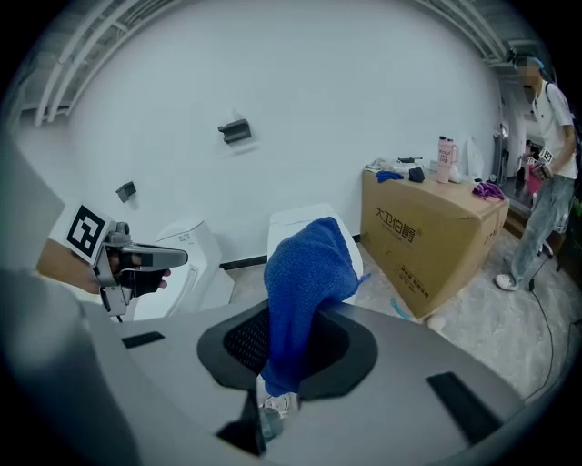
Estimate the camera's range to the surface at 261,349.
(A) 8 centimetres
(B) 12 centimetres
(A)
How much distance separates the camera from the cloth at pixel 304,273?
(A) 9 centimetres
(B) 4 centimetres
(A)
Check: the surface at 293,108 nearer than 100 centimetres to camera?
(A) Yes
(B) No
(A)
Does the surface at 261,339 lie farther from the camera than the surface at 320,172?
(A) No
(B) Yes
(A)
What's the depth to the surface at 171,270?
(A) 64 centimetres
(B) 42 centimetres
(A)
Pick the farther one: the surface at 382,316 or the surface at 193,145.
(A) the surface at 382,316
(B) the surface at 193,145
(B)
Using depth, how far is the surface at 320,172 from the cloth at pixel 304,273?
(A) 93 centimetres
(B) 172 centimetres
(A)
